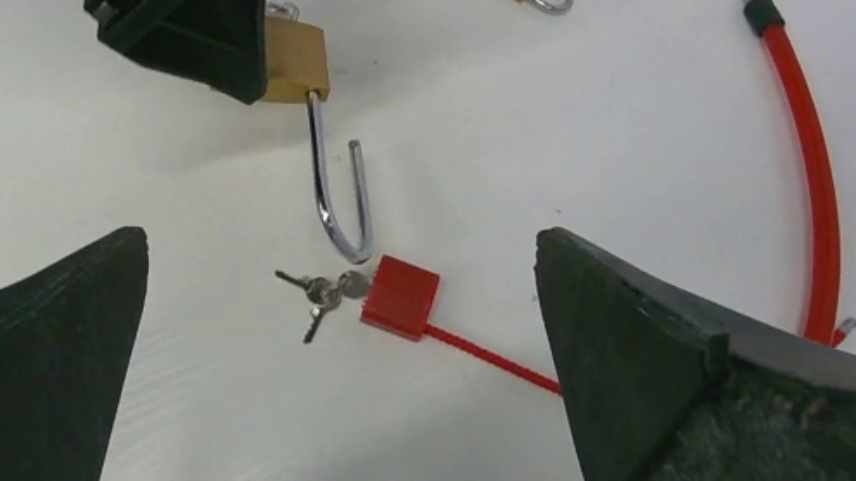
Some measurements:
Compute the distance along the gripper's forward axis from the finger tips to the red plastic block near (402, 296). Measure in cm. A rough figure will do.
=> 8 cm
Is the red plastic block near (402, 296) right of the gripper or left of it?
=> right
